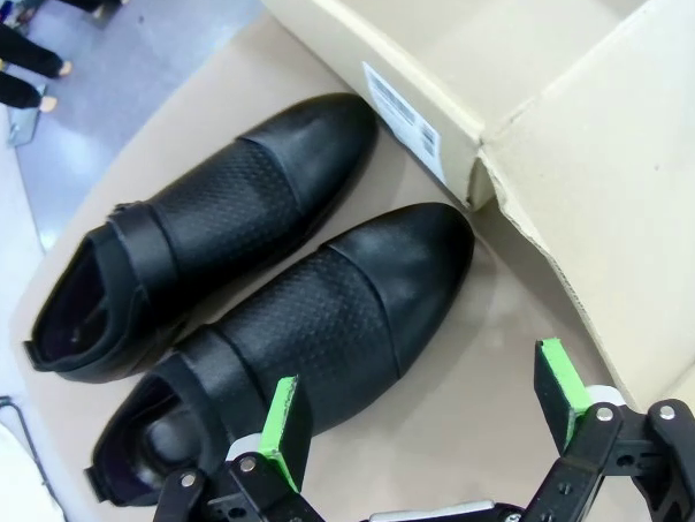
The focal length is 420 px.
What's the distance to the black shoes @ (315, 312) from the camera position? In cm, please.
21.2cm
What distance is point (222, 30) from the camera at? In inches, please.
56.3in
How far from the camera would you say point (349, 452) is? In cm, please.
25.5cm
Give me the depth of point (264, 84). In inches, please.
11.6in
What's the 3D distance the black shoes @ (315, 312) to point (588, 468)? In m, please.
0.159m
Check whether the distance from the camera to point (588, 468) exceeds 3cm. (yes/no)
yes
